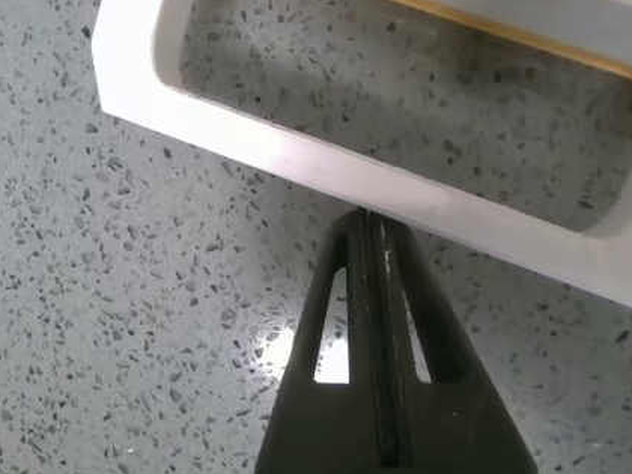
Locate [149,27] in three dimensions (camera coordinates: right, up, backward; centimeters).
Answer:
(-3.9, 4.9, -11.6)

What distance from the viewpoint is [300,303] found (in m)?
0.160

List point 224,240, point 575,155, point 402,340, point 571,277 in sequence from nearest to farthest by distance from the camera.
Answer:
1. point 402,340
2. point 571,277
3. point 575,155
4. point 224,240

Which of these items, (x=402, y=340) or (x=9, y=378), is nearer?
(x=402, y=340)

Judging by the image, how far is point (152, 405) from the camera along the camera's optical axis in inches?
6.78

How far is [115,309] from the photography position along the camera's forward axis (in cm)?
17.1

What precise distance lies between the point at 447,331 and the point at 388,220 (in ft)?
0.121

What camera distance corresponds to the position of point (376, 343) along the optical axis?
80mm

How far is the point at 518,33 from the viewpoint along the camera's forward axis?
13.8cm

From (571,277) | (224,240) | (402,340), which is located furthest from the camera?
(224,240)

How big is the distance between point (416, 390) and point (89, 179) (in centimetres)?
13.9

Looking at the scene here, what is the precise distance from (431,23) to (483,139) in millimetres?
37

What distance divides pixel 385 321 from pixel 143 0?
93mm

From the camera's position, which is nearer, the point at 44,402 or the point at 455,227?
the point at 455,227

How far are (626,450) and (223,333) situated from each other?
0.134m

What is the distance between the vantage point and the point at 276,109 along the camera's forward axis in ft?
0.506

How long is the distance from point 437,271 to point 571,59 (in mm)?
72

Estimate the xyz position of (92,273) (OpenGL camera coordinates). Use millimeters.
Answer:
(-77, -13, -171)

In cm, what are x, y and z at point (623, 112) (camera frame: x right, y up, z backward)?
(8.8, 3.6, -13.7)

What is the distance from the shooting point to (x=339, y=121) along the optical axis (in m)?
0.151

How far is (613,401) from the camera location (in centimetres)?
14.5

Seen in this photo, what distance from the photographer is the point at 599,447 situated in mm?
148

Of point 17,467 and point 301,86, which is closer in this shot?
point 301,86
